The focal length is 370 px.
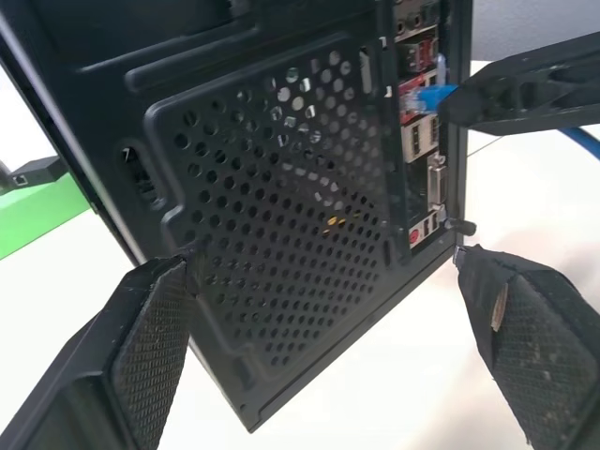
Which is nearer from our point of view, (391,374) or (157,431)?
(157,431)

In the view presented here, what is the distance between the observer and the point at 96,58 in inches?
3.92

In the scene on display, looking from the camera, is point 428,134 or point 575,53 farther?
point 428,134

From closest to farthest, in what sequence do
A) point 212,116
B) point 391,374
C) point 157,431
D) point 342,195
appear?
point 157,431 → point 212,116 → point 342,195 → point 391,374

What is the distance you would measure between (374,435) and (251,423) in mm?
61

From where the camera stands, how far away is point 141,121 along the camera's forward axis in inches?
4.40

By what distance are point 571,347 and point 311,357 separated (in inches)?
5.92

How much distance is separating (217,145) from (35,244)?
0.45 metres

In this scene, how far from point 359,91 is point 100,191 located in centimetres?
10.9

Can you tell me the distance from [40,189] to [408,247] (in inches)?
17.93

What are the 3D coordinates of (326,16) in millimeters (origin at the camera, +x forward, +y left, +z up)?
(136, -10, 78)

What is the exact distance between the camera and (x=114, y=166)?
112 millimetres

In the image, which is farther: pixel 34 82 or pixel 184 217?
pixel 184 217

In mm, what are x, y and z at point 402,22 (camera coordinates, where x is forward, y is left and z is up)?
(158, -44, 88)

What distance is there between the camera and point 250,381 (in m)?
0.18

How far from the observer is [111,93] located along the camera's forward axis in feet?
0.34

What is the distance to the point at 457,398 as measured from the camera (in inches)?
7.18

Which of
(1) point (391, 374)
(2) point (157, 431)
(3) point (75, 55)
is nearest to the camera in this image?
(2) point (157, 431)

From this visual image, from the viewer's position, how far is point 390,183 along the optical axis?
191 millimetres

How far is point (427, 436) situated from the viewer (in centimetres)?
17.1

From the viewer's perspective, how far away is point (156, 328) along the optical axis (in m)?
0.07

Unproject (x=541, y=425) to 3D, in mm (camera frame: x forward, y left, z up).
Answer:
(67, -44, -36)

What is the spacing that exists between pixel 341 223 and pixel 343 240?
10 millimetres
